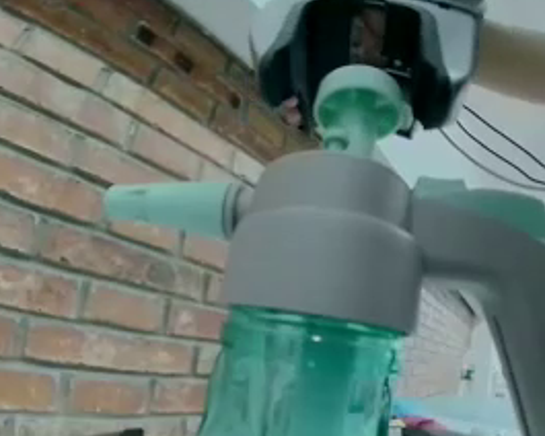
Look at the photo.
Comparing the surface at 194,122 with the surface at 270,268, the nearer to the camera is the surface at 270,268.
Comparing the surface at 424,334 and the surface at 91,48, the smaller distance from the camera belongs to the surface at 91,48.
A string stretched from the surface at 38,163 to the surface at 309,190 would measure 37.0 centimetres.
The range offset of the surface at 38,163 beyond the surface at 309,190 is 23.0 centimetres.
Seen from the camera, the surface at 321,362 lies at a depth of 7.2 centimetres.
A straight line from the surface at 270,268 to the surface at 91,48 would be 46.8 centimetres long.
The distance from the surface at 321,362 to the surface at 194,122 is 49.3 centimetres.
